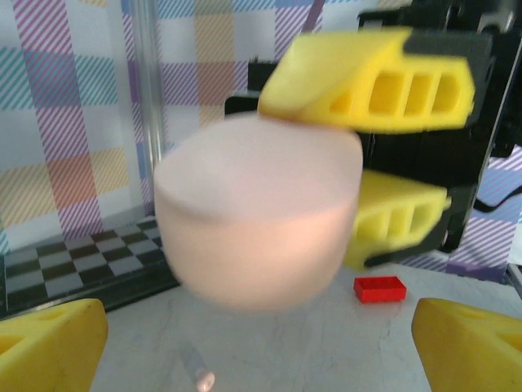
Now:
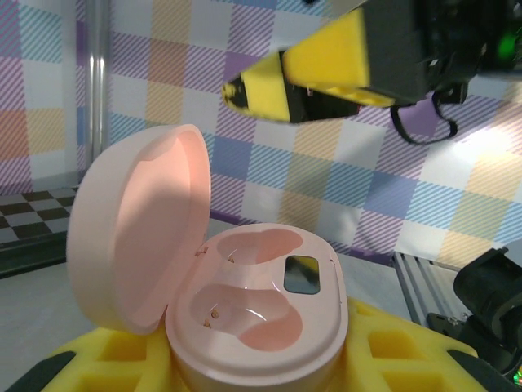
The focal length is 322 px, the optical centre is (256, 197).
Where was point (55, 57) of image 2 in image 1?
[112, 98]
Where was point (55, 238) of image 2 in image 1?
[117, 280]
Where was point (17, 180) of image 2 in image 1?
[89, 221]
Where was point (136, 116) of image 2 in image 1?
hidden
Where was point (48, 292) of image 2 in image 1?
[113, 341]
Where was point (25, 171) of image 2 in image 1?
[95, 211]
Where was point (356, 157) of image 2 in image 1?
hidden
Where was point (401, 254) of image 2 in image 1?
[518, 266]
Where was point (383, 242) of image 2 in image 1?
[493, 252]
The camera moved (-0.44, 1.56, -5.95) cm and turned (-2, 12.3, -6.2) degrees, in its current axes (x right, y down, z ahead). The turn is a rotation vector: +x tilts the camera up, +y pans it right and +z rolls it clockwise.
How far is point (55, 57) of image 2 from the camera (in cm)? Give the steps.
Match in image 1: (112, 98)
Lens distortion: small
Corrected for the turn = (112, 98) rotated by (2, -12.3, 6.2) degrees = (31, 50)
Disparity in x = 31 − 55 = -24 px
Pixels from centre = 31 − 256 = -225 px
Depth = (focal length × move right − pixels from centre × move ahead) / disparity = (322 × (-0.44) − (-225) × (-5.95)) / (-24) = (-141.68 − 1338.75) / (-24) = -1480.43 / (-24) = 61.7 cm
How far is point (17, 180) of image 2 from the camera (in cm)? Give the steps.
Match in image 1: (89, 221)
Lens distortion: small
Corrected for the turn = (89, 221) rotated by (2, -12.3, 6.2) degrees = (-12, 187)
Disparity in x = -12 − 17 = -29 px
Pixels from centre = -12 − 256 = -268 px
Depth = (focal length × move right − pixels from centre × move ahead) / disparity = (322 × (-0.44) − (-268) × (-5.95)) / (-29) = (-141.68 − 1594.6) / (-29) = -1736.28 / (-29) = 59.9 cm
